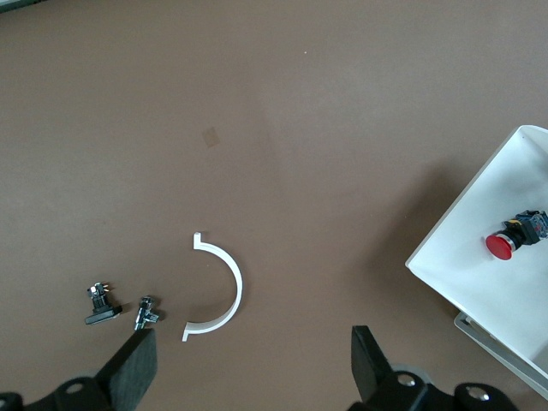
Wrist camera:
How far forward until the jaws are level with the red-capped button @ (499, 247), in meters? 0.283 meters
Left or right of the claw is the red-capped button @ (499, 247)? right
